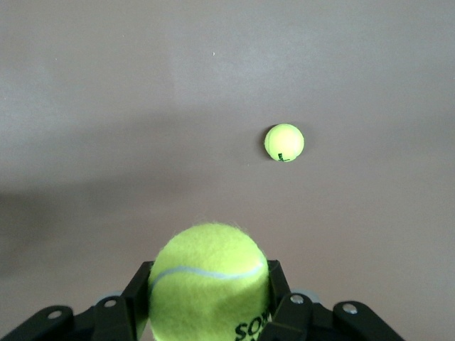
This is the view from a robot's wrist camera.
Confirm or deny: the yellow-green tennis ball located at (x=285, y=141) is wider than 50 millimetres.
Yes

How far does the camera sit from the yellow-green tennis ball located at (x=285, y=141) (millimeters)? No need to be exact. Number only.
466

